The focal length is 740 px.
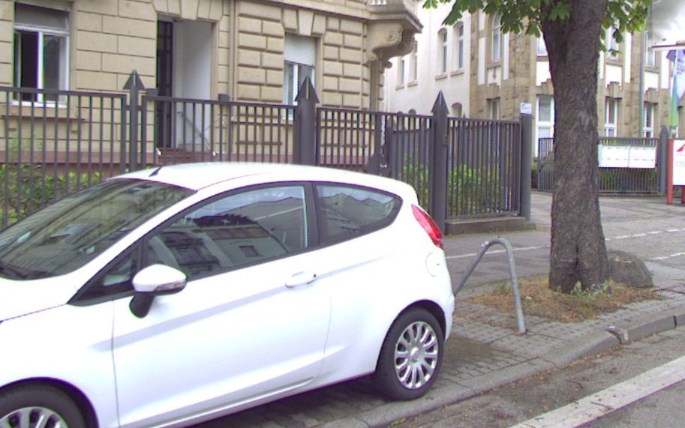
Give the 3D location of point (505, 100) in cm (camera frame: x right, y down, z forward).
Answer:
(628, -426, 2893)

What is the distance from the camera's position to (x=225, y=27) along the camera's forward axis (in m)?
16.3

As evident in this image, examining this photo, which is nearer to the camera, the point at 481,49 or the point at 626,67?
the point at 626,67

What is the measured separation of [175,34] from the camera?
17.5 metres

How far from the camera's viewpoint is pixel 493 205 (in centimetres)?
1466

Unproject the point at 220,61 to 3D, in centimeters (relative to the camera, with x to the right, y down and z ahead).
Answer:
(-274, -327, 1631)

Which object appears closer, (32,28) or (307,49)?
(32,28)

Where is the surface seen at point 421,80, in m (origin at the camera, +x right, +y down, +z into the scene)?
(4.00, -6.55, 37.74)

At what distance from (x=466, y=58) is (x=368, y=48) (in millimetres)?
14145

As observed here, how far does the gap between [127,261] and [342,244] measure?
5.20ft

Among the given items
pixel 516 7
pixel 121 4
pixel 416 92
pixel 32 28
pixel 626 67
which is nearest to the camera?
pixel 516 7

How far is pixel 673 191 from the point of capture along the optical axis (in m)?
20.9

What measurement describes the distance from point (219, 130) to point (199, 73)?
5.03 feet

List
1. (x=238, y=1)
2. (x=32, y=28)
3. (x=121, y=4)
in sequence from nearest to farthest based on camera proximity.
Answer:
(x=32, y=28)
(x=121, y=4)
(x=238, y=1)

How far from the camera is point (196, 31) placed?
56.1 feet

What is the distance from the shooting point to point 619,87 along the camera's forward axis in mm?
28332

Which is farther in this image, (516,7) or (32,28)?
(32,28)

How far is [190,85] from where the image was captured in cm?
1734

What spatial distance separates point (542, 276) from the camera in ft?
27.5

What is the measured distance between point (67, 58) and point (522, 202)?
363 inches

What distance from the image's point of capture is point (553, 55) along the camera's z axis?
775cm

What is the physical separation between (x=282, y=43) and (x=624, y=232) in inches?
330

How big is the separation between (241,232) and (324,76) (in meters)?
13.6
